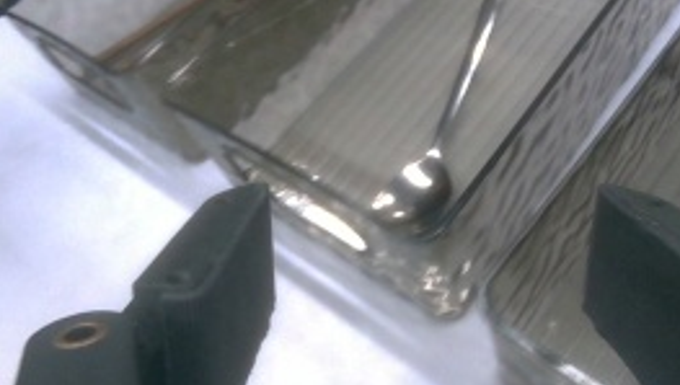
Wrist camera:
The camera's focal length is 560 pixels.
* **more distant: the spot at pixel (559, 208) or the spot at pixel (53, 19):** the spot at pixel (53, 19)
* **the spot at pixel (280, 120) depth (from camera):** 325 millimeters
* **the spot at pixel (603, 205) camera depth:** 89 millimeters
* **farther from lens, the spot at pixel (533, 169) or the spot at pixel (365, 78):** the spot at pixel (365, 78)
* **the spot at pixel (502, 334) range from camera:** 158 millimeters
* **line length the spot at pixel (559, 208) to the spot at pixel (603, 205):** 94 millimeters
